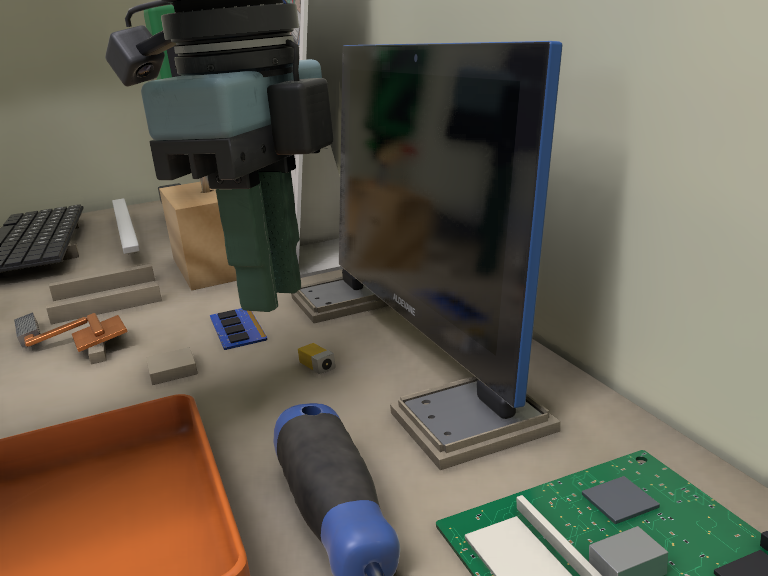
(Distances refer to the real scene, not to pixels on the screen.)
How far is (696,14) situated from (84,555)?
13.00 inches

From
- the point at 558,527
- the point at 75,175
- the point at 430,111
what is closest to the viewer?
the point at 558,527

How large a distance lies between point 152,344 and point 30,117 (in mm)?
547

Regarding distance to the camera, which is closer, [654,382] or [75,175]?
[654,382]

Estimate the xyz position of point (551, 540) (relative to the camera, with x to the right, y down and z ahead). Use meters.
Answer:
(0.064, 0.097, 0.277)

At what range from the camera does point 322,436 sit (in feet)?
1.03

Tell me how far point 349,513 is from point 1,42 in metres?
0.84

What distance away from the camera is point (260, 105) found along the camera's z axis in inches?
14.36

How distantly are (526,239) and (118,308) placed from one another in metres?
0.38

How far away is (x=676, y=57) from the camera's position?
0.30 m

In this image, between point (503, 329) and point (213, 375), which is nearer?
point (503, 329)

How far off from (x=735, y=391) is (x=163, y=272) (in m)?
0.50

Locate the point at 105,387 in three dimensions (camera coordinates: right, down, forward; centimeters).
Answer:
(-17.3, 6.2, 44.9)

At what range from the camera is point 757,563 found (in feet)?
0.84

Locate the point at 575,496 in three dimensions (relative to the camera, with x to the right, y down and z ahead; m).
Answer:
(0.081, 0.088, 0.305)

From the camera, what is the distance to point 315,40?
0.76 metres

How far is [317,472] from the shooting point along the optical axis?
11.52 inches

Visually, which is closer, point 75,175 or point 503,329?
point 503,329

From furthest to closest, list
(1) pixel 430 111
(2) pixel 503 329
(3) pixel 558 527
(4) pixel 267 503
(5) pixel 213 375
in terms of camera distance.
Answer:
(5) pixel 213 375
(1) pixel 430 111
(2) pixel 503 329
(4) pixel 267 503
(3) pixel 558 527

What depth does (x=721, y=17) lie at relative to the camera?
10.96 inches

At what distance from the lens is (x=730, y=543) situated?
0.27 metres

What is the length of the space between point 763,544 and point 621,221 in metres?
0.16

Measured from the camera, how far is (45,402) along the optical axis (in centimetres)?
43.8
